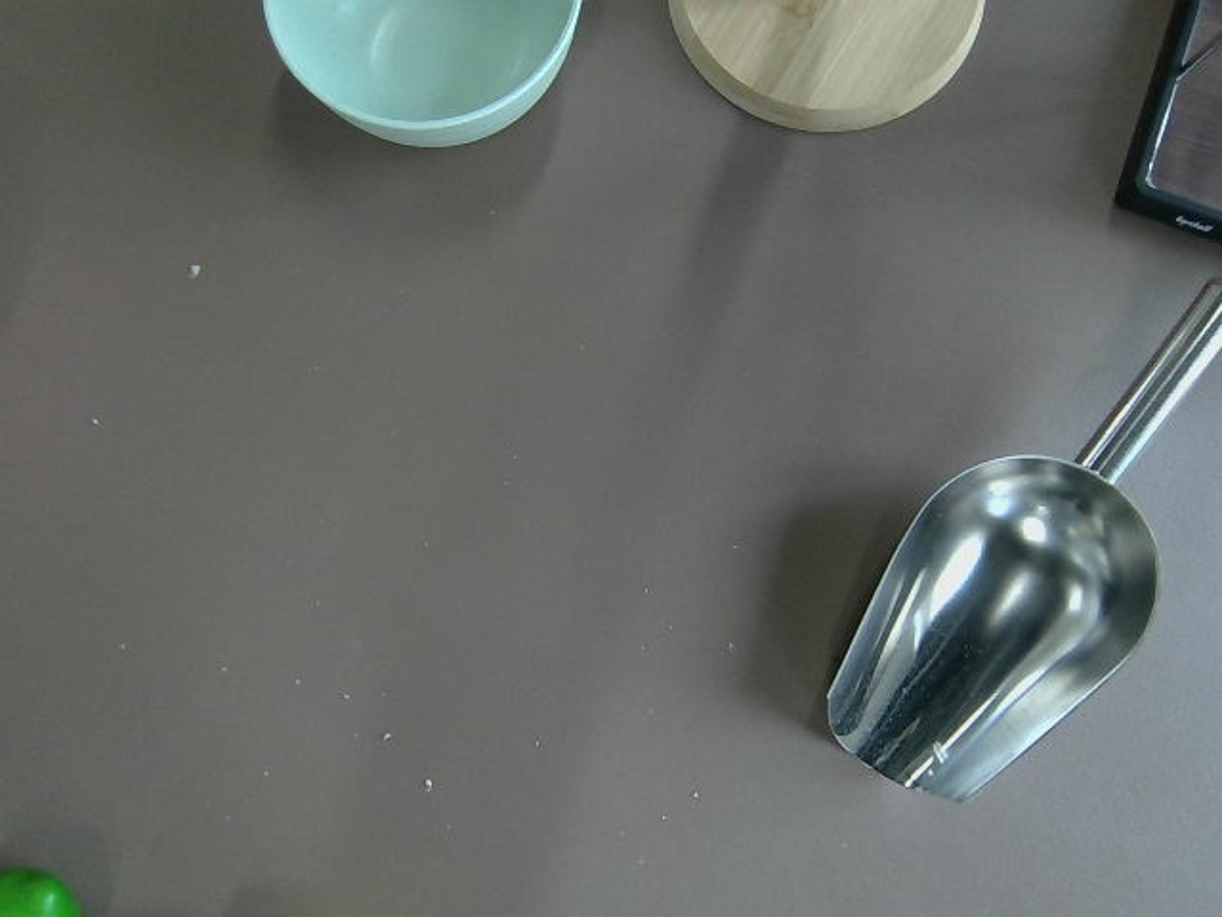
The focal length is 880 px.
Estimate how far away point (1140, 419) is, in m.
0.349
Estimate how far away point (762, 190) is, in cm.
41.3
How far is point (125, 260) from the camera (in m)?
0.411
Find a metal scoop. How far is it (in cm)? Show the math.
Position in the image: (1012, 600)
Endpoints: (989, 462), (1138, 636)
Span in the image = √((1138 - 989)² + (636 - 462)²) = 229 px
Real span ≈ 8.9 cm
Distance from the camera = focal length · real span / span in the image = 880 · 8.9 / 229 = 34.2 cm
